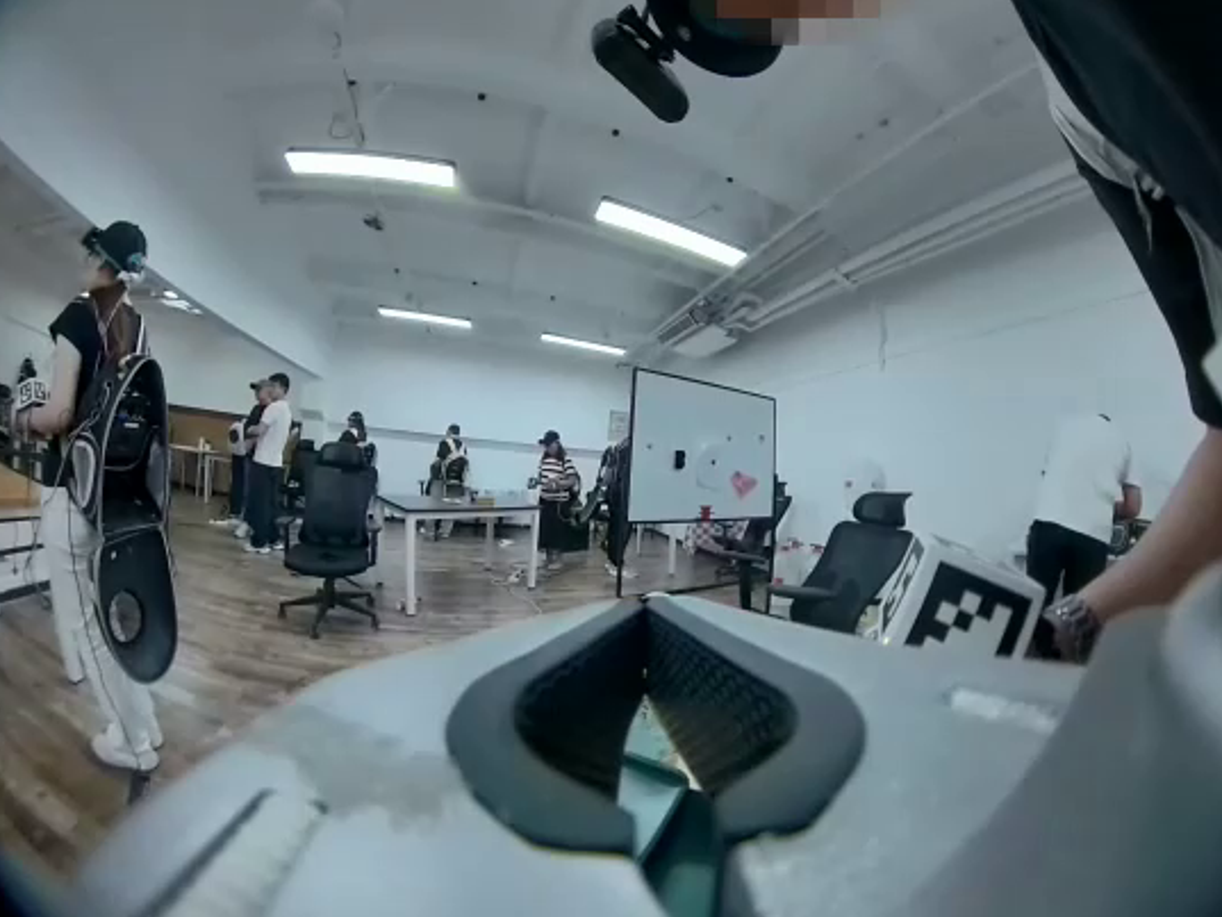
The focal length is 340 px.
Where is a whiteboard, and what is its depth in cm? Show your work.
Position in the image: (697, 453)
Edge pixels: (697, 516), (706, 382)
Apparent size = √((706 - 697)² + (516 - 382)²) = 134 px
Physical size ≈ 83.7 cm
Depth = focal length × physical size / apparent size = 340 × 83.7 / 134 = 212.4 cm
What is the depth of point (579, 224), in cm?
289.7
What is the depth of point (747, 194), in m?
2.619
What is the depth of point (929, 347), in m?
2.164
